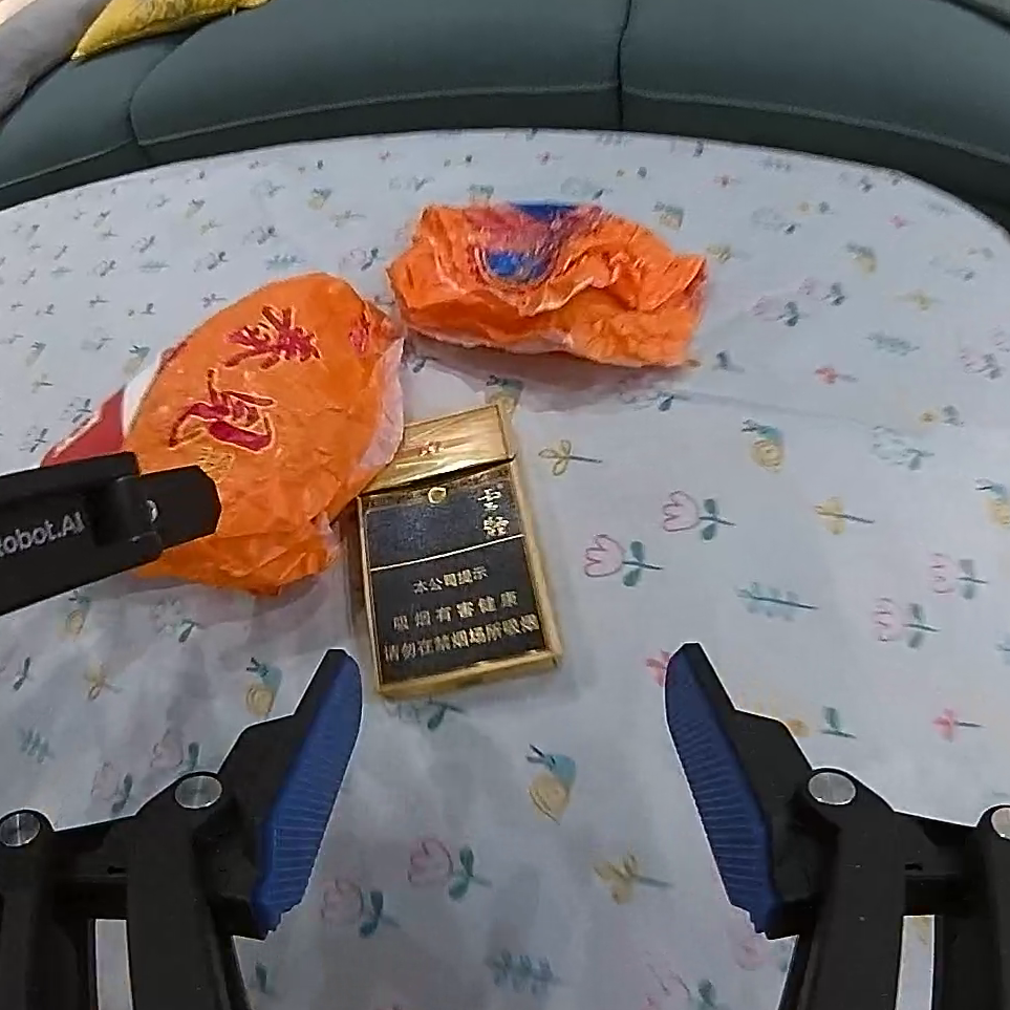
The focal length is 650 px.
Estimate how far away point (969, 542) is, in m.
0.188
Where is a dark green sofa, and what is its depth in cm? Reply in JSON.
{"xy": [616, 40], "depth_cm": 58.0}
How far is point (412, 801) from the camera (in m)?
0.172
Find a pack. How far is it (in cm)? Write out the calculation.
Pixel: (458, 575)
Endpoints: (359, 572), (533, 533)
Size in pixels = √((533 − 359)² + (572 − 533)²) = 178 px
Actual size ≈ 5.5 cm
Distance from the camera = focal length × actual size ÷ size in pixels = 650 × 5.5 ÷ 178 = 20.1 cm
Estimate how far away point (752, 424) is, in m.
0.220
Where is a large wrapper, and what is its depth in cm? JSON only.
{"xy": [270, 438], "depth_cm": 18.9}
